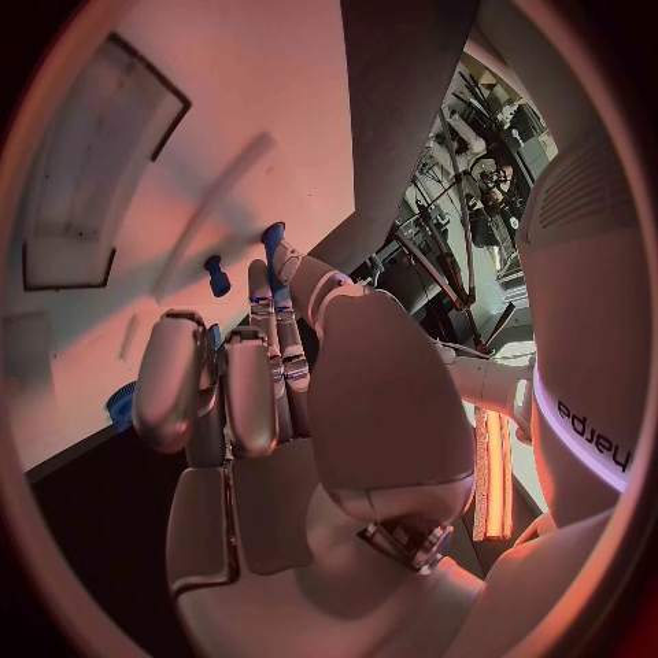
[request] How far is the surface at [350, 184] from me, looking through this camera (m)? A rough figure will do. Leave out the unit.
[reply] 0.16
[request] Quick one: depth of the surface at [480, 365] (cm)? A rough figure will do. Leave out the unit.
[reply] 34
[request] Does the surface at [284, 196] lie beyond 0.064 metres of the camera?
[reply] Yep.
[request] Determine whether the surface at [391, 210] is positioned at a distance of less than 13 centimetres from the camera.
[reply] Nope.
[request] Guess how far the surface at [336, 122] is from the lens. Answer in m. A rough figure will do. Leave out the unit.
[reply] 0.09
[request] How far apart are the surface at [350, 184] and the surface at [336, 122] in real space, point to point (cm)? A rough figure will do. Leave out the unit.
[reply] 8
